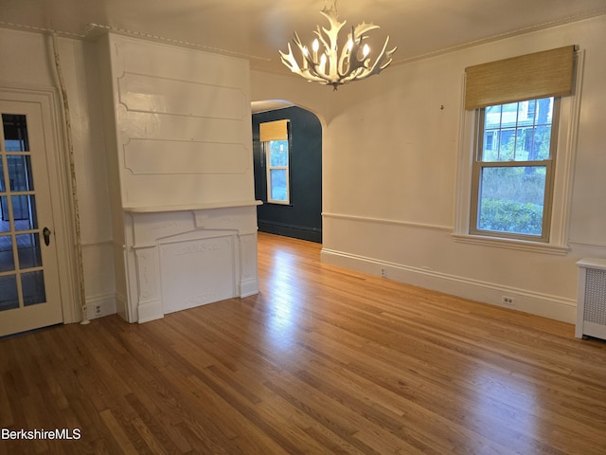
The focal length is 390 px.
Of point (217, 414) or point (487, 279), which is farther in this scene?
point (487, 279)

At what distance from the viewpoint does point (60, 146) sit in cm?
366

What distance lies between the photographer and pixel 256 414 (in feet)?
7.79

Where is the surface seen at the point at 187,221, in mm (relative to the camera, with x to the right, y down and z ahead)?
(-1208, -64, 4047)

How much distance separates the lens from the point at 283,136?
838 cm

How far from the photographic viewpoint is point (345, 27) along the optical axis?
351 cm

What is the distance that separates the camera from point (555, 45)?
356 cm

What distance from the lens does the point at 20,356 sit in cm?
313

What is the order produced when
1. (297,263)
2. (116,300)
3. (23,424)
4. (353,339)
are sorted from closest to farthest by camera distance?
1. (23,424)
2. (353,339)
3. (116,300)
4. (297,263)

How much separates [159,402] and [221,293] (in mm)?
1972

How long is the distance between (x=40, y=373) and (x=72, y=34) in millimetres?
2903

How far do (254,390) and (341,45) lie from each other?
10.6 feet

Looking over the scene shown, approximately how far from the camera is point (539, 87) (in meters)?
3.62

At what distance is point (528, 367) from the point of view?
290cm

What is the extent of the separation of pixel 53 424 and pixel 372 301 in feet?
10.1

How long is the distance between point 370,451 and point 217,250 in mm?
2795

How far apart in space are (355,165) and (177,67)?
2.65m

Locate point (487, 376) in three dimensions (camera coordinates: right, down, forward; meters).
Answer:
(1.31, 1.06, 2.77)

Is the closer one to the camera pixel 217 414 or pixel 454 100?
pixel 217 414

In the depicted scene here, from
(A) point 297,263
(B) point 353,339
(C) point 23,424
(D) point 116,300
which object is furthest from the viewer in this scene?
(A) point 297,263

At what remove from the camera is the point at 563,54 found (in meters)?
3.47

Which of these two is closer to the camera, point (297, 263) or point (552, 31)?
point (552, 31)

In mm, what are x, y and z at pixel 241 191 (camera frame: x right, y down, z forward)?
(-709, -412, 4512)
